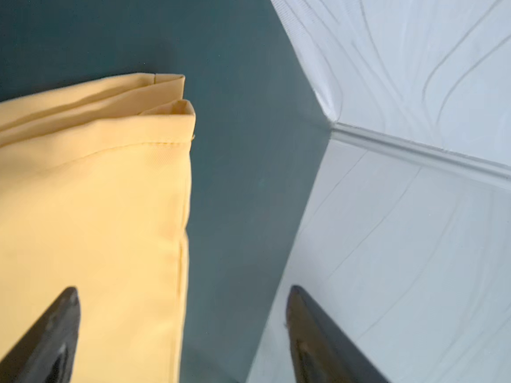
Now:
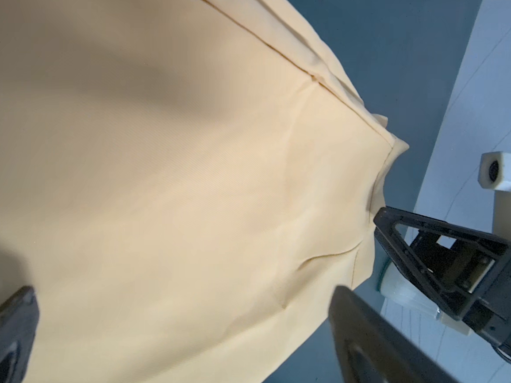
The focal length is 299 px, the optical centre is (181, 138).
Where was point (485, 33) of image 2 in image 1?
[328, 175]
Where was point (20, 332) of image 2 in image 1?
on the gripper
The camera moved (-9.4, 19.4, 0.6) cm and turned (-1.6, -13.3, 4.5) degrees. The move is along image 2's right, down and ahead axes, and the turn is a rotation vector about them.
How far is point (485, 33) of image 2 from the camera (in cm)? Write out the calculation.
Same point in image 1: (328, 175)
Lens distortion: small, but non-square pixels can throw off triangulation
Estimated depth: about 51.4 cm
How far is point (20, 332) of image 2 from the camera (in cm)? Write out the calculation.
Same point in image 1: it moves with the camera, so can't triangulate
Estimated depth: about 8.5 cm
